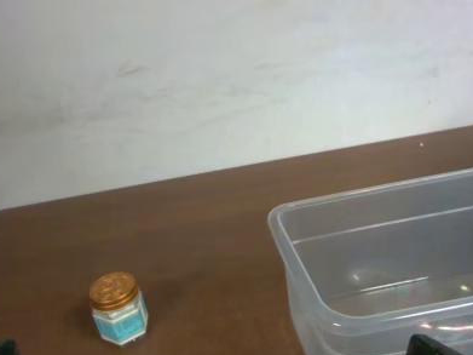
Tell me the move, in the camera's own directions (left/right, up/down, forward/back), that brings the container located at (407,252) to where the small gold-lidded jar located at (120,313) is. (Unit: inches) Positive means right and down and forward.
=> [-9.4, 1.8, -0.7]
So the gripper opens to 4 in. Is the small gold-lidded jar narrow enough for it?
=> Yes.
